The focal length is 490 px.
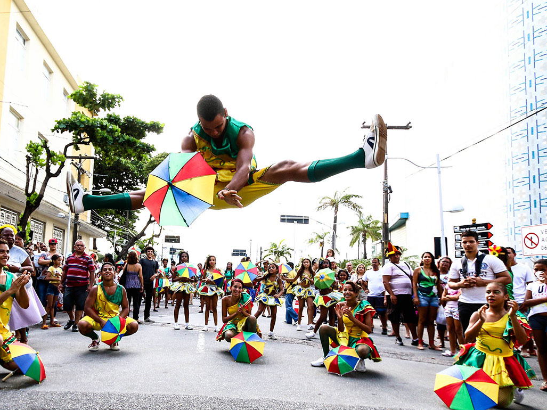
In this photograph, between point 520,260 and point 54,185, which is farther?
point 54,185

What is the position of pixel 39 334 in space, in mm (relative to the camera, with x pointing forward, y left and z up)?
(8925, 4263, -2348)

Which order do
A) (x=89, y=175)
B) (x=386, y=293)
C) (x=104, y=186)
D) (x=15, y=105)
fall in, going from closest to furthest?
(x=386, y=293) < (x=15, y=105) < (x=89, y=175) < (x=104, y=186)

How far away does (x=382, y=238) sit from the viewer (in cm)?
2190

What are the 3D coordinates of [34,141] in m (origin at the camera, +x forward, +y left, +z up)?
(20.00, 9.71, 2.59)

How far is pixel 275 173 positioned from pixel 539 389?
14.3 feet

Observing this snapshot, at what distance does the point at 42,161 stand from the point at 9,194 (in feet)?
19.9

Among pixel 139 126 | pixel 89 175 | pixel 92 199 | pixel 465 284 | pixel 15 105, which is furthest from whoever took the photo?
pixel 89 175

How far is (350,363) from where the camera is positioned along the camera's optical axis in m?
6.32

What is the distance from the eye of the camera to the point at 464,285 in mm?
6432

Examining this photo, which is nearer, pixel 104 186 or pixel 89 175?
pixel 89 175

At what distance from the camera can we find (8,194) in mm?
17664

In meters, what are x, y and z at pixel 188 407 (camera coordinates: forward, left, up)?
(4.42, 0.76, -1.82)

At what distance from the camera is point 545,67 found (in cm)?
1493

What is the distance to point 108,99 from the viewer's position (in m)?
15.0

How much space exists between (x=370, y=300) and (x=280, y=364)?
4.96 meters

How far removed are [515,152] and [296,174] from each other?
13.5m

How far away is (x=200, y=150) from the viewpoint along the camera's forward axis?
15.4 feet

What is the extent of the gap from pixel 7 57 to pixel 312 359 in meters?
16.4

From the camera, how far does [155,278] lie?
42.3 ft

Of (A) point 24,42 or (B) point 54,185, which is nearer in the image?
(A) point 24,42

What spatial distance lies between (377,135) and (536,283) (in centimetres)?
369

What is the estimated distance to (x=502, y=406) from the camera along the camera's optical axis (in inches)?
200
